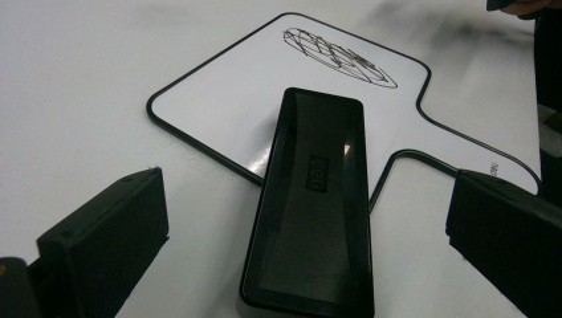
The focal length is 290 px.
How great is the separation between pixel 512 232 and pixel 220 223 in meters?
0.123

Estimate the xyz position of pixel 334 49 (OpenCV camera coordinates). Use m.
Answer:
(0.051, -0.104, 0.272)

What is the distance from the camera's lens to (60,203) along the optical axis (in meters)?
0.150

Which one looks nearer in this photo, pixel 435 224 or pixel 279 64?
pixel 435 224

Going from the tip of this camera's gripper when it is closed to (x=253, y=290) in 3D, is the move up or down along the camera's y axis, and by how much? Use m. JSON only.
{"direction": "down", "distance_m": 0.041}

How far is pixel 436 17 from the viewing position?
0.358m

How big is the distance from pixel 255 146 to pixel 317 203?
0.071 metres

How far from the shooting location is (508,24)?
1.207 ft

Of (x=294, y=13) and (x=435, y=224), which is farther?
(x=294, y=13)

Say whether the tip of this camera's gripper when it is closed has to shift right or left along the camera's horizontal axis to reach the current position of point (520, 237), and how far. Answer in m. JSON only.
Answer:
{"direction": "right", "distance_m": 0.047}

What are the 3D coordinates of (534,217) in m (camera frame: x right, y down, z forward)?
(0.057, 0.013, 0.064)

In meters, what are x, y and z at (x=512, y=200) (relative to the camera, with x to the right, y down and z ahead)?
(0.056, 0.010, 0.070)

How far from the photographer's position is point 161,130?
188 millimetres

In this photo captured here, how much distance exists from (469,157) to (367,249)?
132mm

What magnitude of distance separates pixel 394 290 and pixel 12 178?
0.690 ft

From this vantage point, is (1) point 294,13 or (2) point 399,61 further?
(1) point 294,13

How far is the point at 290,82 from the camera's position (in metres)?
0.232

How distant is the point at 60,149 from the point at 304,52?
20.1 cm

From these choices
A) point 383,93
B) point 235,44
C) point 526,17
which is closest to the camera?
point 383,93

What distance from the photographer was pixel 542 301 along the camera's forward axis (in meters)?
0.063

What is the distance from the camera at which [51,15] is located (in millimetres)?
262

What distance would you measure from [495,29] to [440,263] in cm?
34.6

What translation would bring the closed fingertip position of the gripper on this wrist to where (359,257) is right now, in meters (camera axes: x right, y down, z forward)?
(0.022, 0.033, 0.003)

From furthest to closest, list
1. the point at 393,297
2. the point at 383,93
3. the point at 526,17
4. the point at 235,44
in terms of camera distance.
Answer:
the point at 526,17 > the point at 235,44 > the point at 383,93 > the point at 393,297

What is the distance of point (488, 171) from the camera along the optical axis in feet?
0.634

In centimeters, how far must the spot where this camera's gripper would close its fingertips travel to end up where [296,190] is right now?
1.9

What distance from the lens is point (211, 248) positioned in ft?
0.472
